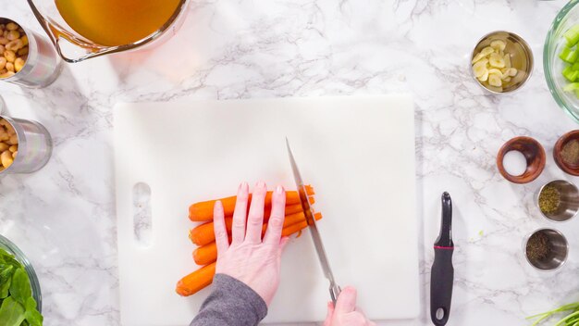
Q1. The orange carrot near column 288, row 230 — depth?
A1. about 947 mm

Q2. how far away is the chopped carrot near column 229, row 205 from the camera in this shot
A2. about 950 mm

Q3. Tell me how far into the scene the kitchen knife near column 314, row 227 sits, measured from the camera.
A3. about 936 mm

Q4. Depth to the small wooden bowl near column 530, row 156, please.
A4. about 972 mm

